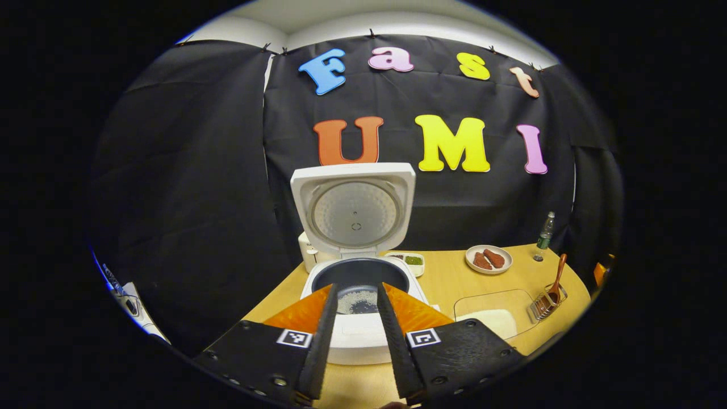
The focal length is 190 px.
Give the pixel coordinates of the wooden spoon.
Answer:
(557, 276)

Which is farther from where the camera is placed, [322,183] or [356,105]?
[356,105]

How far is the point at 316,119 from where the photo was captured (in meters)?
0.721

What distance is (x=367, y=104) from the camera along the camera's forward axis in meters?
0.673

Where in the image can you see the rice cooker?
(364, 295)

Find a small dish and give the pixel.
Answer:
(412, 259)

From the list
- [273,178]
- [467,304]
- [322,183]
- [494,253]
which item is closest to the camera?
[322,183]

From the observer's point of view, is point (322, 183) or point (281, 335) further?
point (322, 183)

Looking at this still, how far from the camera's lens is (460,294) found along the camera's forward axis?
15.56 inches

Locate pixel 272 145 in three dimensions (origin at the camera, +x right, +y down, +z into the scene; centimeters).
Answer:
(-41.8, -32.4, 72.4)

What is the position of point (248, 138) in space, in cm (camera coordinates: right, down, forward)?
(-50.2, -34.2, 63.2)

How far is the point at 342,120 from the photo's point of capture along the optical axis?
70.6 centimetres

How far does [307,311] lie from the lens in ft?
0.306

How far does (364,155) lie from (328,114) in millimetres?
282

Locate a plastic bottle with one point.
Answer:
(546, 232)

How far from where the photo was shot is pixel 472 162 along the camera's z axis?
2.115 feet

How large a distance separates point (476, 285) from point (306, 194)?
533mm

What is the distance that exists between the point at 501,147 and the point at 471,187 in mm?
266

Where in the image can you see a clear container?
[494, 313]

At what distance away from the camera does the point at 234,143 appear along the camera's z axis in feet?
1.884

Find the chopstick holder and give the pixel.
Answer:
(546, 303)

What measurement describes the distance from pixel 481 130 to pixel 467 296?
725mm

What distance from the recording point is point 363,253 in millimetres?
405
